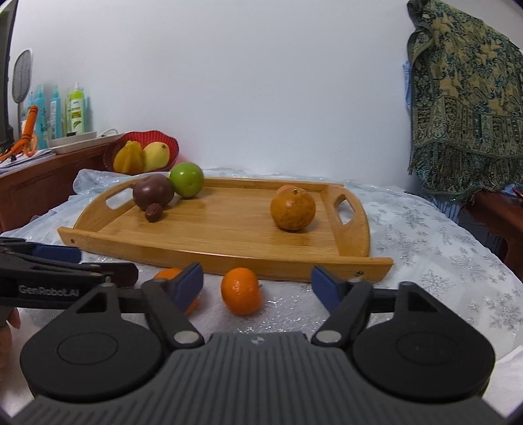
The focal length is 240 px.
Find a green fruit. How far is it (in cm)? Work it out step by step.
Position in the image: (186, 179)
Endpoints: (179, 163), (196, 195)
Apparent span = √((196 - 179)² + (195 - 163)²) = 36 px
Physical span ≈ 5.9 cm
Distance from the camera = focal length × physical span / apparent span = 240 × 5.9 / 36 = 39.3 cm
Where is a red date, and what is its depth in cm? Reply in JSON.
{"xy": [154, 212], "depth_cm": 30.0}
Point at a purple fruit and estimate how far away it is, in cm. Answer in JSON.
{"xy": [153, 191], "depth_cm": 32.5}
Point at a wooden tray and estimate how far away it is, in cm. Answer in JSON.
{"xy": [229, 235], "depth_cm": 27.6}
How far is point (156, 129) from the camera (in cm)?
72.7
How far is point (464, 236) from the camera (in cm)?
30.4
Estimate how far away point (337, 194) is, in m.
0.359
